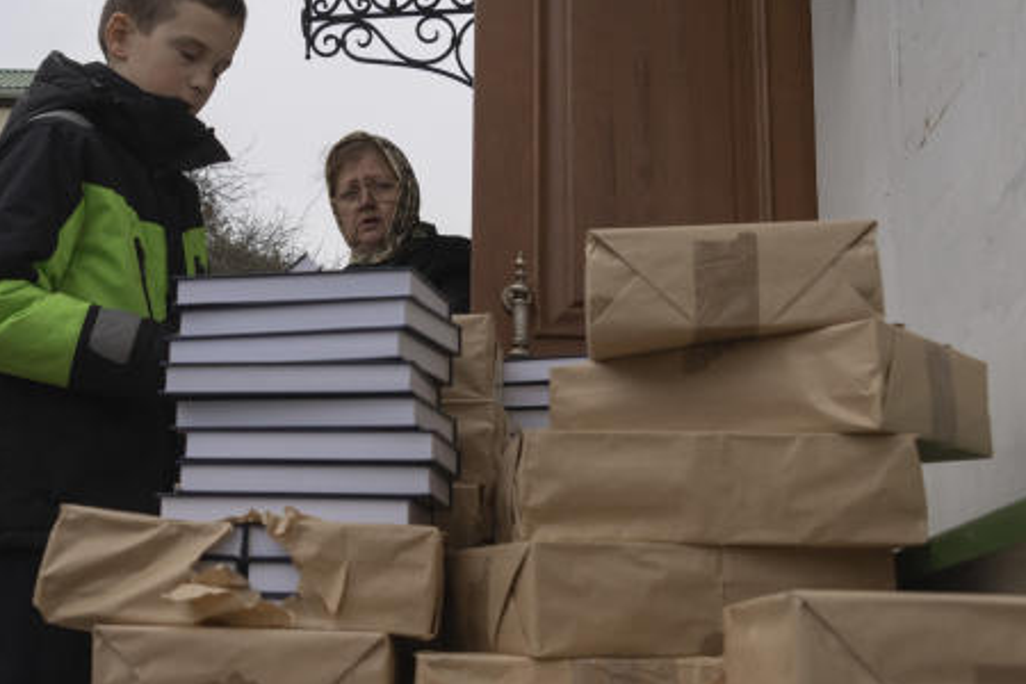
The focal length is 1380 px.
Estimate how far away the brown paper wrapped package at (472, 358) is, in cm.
231.6
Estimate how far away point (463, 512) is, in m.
2.223
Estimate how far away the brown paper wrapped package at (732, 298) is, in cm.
171.9
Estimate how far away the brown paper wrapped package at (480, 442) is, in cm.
228.7
